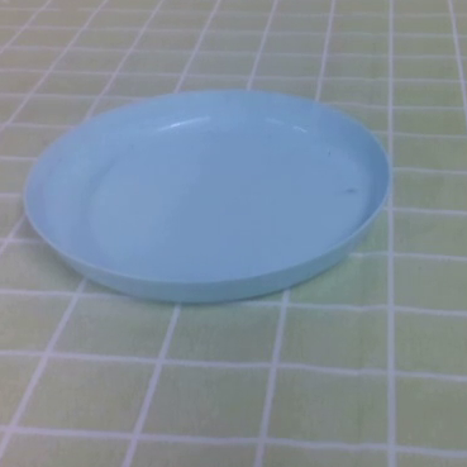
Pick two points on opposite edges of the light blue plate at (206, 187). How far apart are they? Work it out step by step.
Actual size ≈ 18.9 cm
Edges: (24, 197), (386, 197)
Apparent size = 386 - 24 = 362 px
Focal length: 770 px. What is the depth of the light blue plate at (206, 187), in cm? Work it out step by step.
Distance from the camera = focal length * actual size / apparent size = 770 * 18.9 / 362 = 40.2 cm
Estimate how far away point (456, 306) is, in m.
0.357
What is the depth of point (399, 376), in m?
0.324
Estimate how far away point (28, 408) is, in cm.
31.2
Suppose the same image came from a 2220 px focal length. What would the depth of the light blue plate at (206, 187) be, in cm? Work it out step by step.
Distance from the camera = focal length * actual size / apparent size = 2220 * 18.9 / 362 = 115.9 cm
